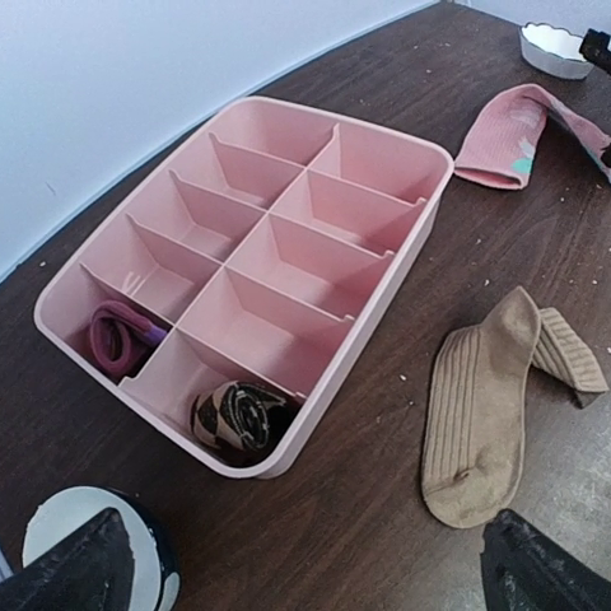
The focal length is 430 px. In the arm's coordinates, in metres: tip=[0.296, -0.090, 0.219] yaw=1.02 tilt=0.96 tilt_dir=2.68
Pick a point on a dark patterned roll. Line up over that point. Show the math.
Dark patterned roll: at (241, 418)
Where the gripper would land: (346, 544)
Offset right in the picture ≈ -0.059 m
Offset up in the picture ≈ 0.074 m
Picture right, in the arm's axes = (cos(yaw), sin(yaw)) = (cos(1.02), sin(1.02)) = (0.523, 0.852)
Picture up, in the arm's axes = (-sin(yaw), cos(yaw)) = (-0.852, 0.523)
Move = offset right · picture right + offset up · picture up = -0.059 · (0.523, 0.852) + 0.074 · (-0.852, 0.523) = (-0.094, -0.012) m
Goal = tip + move = (0.296, -0.090) + (-0.094, -0.012) = (0.202, -0.102) m
Length of the move = √((-0.094)² + (-0.012)²) = 0.095 m
Lined up before the move (within 0.02 m)? 0.095 ≥ 0.02, so no
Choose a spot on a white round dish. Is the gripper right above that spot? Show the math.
White round dish: at (60, 519)
Where the gripper would land: (346, 544)
Offset right in the picture ≈ -0.193 m
Offset up in the picture ≈ 0.001 m
Picture right, in the arm's axes = (cos(yaw), sin(yaw)) = (cos(1.02), sin(1.02)) = (0.523, 0.852)
Picture up, in the arm's axes = (-sin(yaw), cos(yaw)) = (-0.852, 0.523)
Move = offset right · picture right + offset up · picture up = -0.193 · (0.523, 0.852) + 0.001 · (-0.852, 0.523) = (-0.102, -0.164) m
Goal = tip + move = (0.296, -0.090) + (-0.102, -0.164) = (0.194, -0.254) m
Length of the move = √((-0.102)² + (-0.164)²) = 0.193 m
Lined up (within 0.02 m)? 0.193 ≥ 0.02, so no
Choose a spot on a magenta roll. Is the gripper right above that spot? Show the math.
Magenta roll: at (117, 337)
Where the gripper would land: (346, 544)
Offset right in the picture ≈ -0.148 m
Offset up in the picture ≈ 0.127 m
Picture right, in the arm's axes = (cos(yaw), sin(yaw)) = (cos(1.02), sin(1.02)) = (0.523, 0.852)
Picture up, in the arm's axes = (-sin(yaw), cos(yaw)) = (-0.852, 0.523)
Move = offset right · picture right + offset up · picture up = -0.148 · (0.523, 0.852) + 0.127 · (-0.852, 0.523) = (-0.186, -0.060) m
Goal = tip + move = (0.296, -0.090) + (-0.186, -0.060) = (0.110, -0.150) m
Length of the move = √((-0.186)² + (-0.060)²) = 0.195 m
Lined up (within 0.02 m)? 0.195 ≥ 0.02, so no
